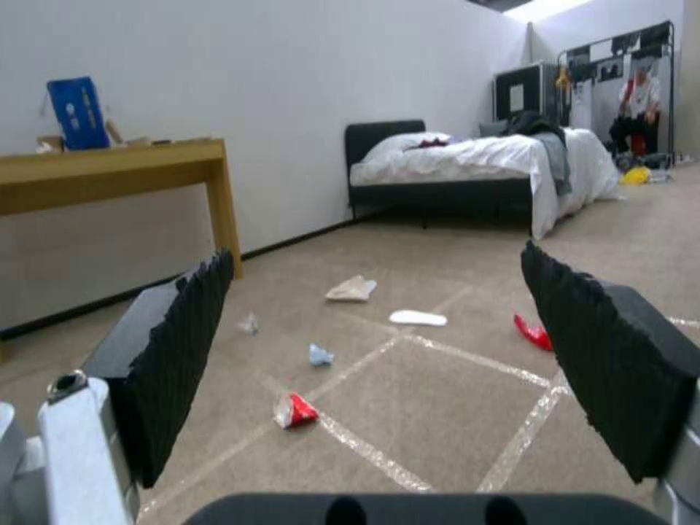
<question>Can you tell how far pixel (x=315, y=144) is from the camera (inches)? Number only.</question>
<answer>142.6</answer>
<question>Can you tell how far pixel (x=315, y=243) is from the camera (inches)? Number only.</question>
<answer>135.3</answer>
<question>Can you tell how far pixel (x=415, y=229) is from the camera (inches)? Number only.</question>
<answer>133.0</answer>
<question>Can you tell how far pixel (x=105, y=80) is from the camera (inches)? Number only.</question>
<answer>94.2</answer>
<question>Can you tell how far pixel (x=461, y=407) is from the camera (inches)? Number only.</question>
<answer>41.8</answer>
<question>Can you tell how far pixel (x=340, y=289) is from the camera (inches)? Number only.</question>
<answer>78.0</answer>
